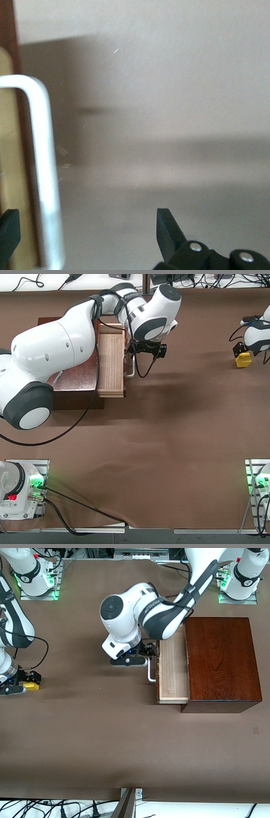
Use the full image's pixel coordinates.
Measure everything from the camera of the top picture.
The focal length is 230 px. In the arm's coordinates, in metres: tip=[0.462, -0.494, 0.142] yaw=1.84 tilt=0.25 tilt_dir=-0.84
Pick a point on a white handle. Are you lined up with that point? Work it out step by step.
White handle: pixel (45, 162)
Going straight down, the gripper lands at: (121, 153)
Offset right in the picture ≈ -0.033 m
Offset up in the picture ≈ 0.037 m (measured in the arm's xy plane; from this camera angle, the point appears below the landing spot)
Picture right, in the arm's axes = (cos(yaw), sin(yaw)) = (cos(1.84), sin(1.84)) = (-0.266, 0.964)
Picture up, in the arm's axes = (-sin(yaw), cos(yaw)) = (-0.964, -0.266)
Move = offset right * picture right + offset up * picture up = -0.033 * (-0.266, 0.964) + 0.037 * (-0.964, -0.266) = (-0.027, -0.042) m
New position = tip + move = (0.462, -0.494) + (-0.027, -0.042) = (0.435, -0.536) m
Distance to move = sqrt((-0.027)^2 + (-0.042)^2) = 0.050 m
Lined up (within 0.02 m)? 0.050 >= 0.02, so no
